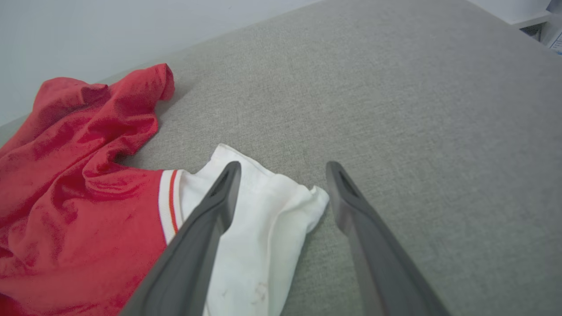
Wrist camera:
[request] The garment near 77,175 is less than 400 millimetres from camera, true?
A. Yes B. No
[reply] A.
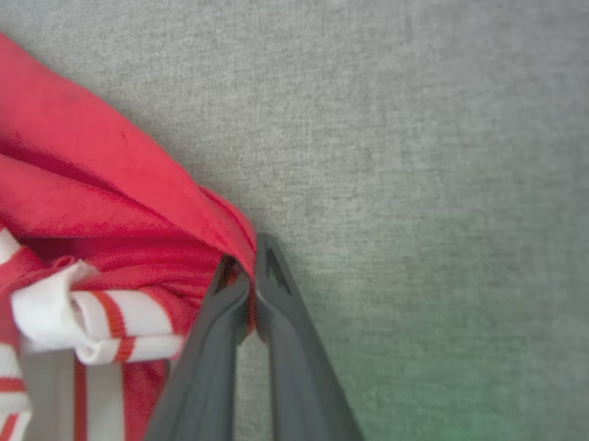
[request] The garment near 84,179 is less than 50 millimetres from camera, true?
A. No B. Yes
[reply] A.
